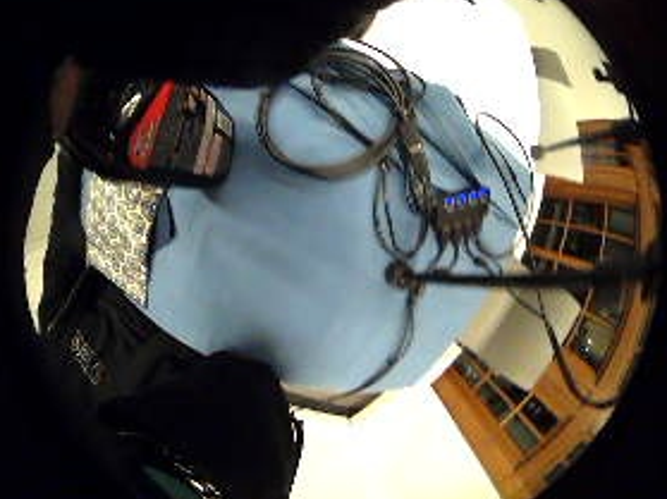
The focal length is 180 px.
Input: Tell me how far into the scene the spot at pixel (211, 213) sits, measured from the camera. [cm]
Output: 18.6 centimeters.
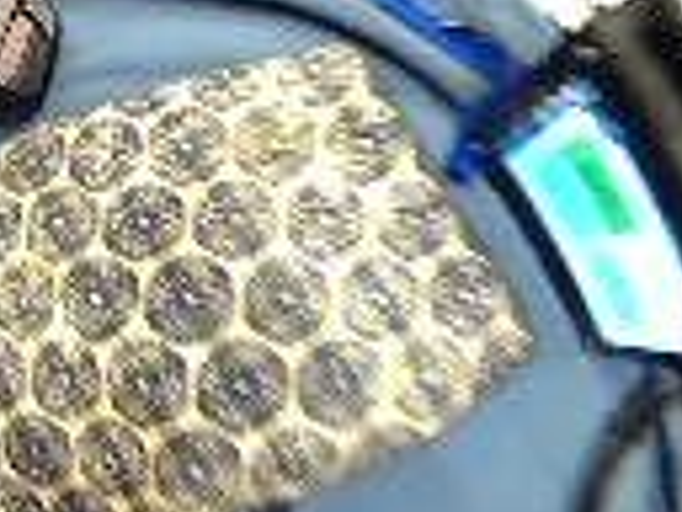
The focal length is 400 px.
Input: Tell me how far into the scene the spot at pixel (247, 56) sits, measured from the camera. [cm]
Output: 19.8 centimeters.
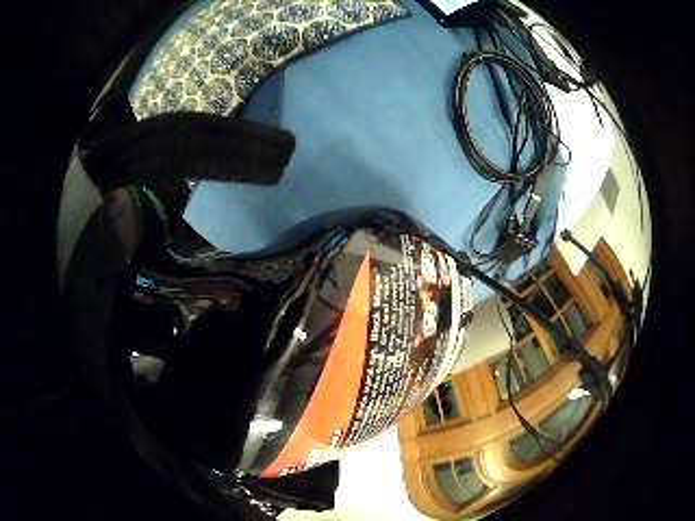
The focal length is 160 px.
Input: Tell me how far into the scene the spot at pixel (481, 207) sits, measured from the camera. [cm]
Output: 15.8 centimeters.
